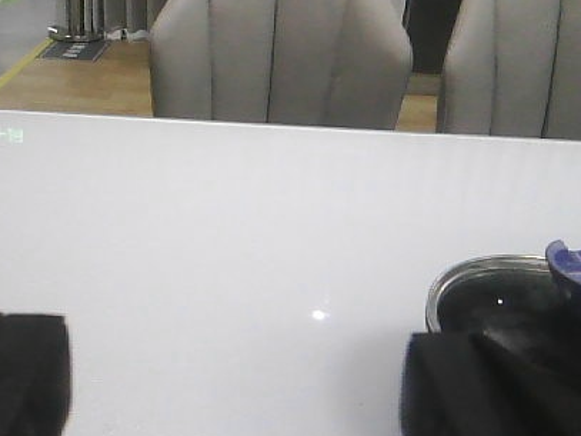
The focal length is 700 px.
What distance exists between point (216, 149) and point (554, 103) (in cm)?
83.4

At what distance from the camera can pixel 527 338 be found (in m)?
0.412

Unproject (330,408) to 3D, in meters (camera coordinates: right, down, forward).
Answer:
(0.027, 0.128, 0.478)

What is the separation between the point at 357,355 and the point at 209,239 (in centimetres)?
20.0

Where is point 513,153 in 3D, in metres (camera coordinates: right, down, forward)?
(0.280, -0.081, 0.908)

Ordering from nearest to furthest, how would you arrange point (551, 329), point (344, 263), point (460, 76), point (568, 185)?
point (551, 329) → point (344, 263) → point (568, 185) → point (460, 76)

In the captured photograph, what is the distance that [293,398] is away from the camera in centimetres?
48.3

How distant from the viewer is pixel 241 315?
1.839 feet

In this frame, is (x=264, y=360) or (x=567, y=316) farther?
(x=264, y=360)

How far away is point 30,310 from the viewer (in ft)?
1.773

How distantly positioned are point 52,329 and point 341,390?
410mm

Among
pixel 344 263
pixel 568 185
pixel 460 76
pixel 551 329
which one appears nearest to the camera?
pixel 551 329

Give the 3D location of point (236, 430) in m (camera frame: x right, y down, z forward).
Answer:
(-0.035, 0.137, 0.452)

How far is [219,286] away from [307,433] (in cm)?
17.3

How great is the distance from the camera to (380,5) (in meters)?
1.317

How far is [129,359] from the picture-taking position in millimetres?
502

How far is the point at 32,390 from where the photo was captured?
0.298 feet

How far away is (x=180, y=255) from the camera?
631 mm

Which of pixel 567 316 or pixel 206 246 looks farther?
pixel 206 246

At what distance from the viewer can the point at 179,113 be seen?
1311mm

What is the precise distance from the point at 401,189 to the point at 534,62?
729 mm

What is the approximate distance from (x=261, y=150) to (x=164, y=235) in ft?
0.764
